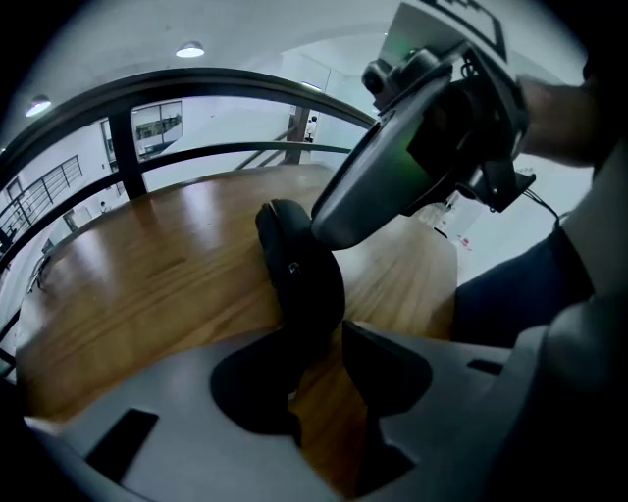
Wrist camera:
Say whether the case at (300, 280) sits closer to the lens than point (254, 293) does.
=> Yep
